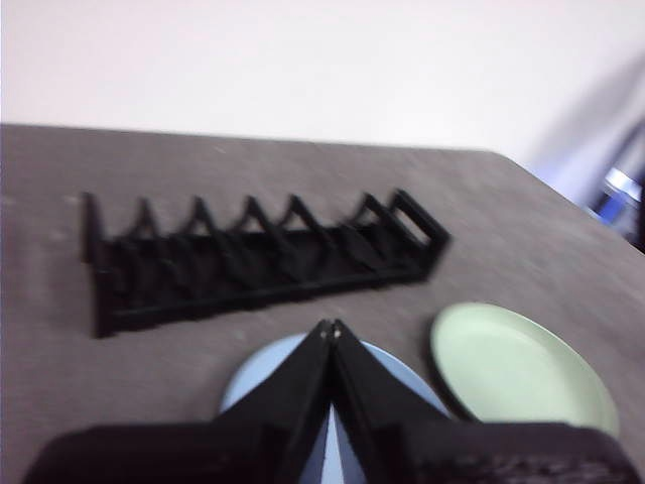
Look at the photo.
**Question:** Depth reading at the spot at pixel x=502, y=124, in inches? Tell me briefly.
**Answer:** About 44.2 inches.

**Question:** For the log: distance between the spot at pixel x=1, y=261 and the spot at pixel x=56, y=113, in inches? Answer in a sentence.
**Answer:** The distance is about 12.1 inches.

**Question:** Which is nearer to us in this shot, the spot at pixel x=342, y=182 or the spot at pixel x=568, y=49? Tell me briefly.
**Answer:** Should be the spot at pixel x=342, y=182.

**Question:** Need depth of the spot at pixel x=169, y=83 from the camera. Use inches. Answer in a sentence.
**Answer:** I'd estimate 27.6 inches.

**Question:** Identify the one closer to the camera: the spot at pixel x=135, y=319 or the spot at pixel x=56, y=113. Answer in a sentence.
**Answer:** The spot at pixel x=135, y=319 is in front.

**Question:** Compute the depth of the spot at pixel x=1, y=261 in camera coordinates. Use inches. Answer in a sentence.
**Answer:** I'd say 17.2 inches.

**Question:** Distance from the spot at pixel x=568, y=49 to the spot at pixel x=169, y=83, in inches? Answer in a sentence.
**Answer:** It comes to 35.0 inches.

